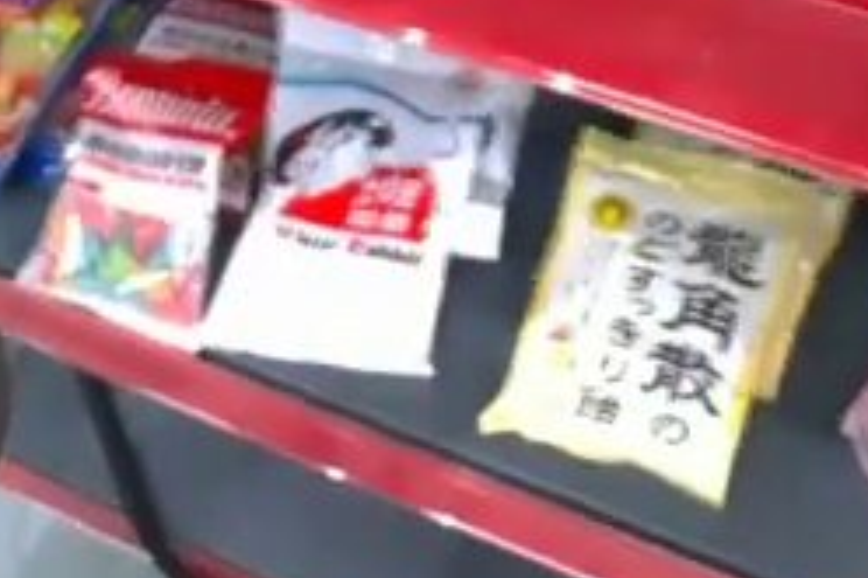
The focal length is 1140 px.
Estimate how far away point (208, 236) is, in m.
0.677
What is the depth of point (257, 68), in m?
0.705
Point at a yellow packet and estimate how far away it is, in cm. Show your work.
Pixel: (691, 246)
Opposite edges: (544, 271), (785, 356)
Apparent size = sqrt((785 - 544)^2 + (356 - 271)^2) = 256 px
True size: about 14.0 cm
Depth = focal length * true size / apparent size = 1140 * 14.0 / 256 = 62.3 cm
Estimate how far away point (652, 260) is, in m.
0.626
